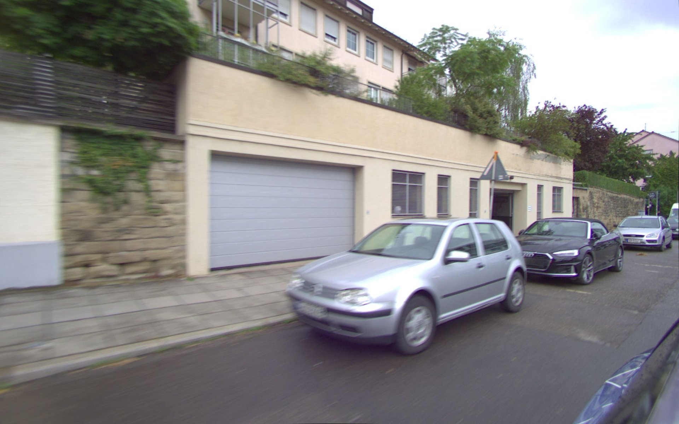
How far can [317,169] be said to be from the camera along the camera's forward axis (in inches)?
365

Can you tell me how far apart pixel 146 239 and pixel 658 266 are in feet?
42.8

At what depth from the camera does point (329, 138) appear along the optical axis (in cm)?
896

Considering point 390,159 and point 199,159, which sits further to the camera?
point 390,159

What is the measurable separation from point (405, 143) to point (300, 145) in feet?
12.9

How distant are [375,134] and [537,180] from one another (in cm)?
1169

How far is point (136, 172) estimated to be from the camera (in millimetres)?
6282

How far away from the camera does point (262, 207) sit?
8250mm

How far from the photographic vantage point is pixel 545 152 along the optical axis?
59.1 ft

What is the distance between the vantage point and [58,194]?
5.54 m

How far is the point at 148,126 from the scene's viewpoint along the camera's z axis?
6.87m

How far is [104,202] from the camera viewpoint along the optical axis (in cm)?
590

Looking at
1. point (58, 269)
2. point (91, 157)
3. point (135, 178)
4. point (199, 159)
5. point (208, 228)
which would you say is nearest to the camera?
point (58, 269)

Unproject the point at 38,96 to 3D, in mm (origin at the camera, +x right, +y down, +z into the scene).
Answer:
(-4885, -1775, 5784)

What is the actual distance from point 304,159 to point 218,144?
2.13m

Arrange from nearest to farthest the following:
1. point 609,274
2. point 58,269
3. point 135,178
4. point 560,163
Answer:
point 58,269
point 135,178
point 609,274
point 560,163

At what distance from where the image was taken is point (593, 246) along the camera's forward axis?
752 cm

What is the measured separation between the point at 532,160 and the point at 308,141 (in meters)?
13.4

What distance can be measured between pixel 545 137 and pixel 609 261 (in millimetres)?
11674

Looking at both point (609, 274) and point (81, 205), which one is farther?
point (609, 274)

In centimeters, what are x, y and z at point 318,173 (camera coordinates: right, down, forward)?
(-42, -89, 931)

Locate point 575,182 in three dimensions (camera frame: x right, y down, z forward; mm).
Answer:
(14502, -1491, 21118)

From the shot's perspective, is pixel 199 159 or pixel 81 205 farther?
pixel 199 159
